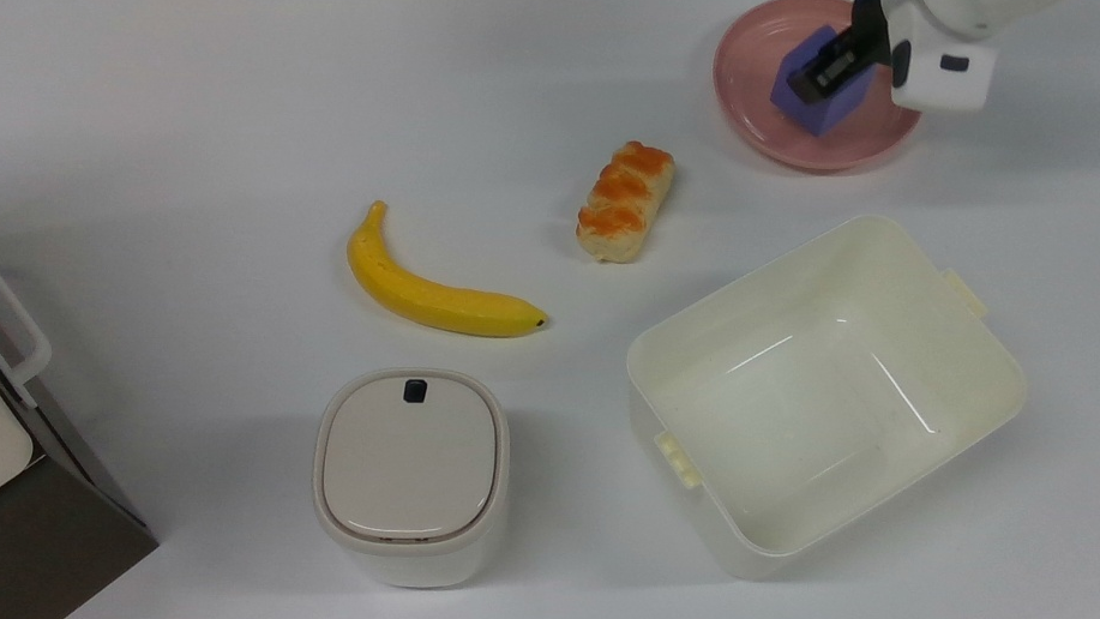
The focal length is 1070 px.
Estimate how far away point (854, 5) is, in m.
0.814
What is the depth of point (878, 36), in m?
0.794
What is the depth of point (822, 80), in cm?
83.9
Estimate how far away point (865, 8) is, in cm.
79.7
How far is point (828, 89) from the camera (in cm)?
84.0
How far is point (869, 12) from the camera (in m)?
0.792
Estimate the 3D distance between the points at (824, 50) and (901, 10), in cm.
13.5
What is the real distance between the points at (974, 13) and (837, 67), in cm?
14.7
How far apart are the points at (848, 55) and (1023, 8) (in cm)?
17.5
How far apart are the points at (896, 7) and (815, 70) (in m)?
0.098
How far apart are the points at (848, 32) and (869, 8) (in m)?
0.057
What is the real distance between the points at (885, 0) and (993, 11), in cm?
8.9
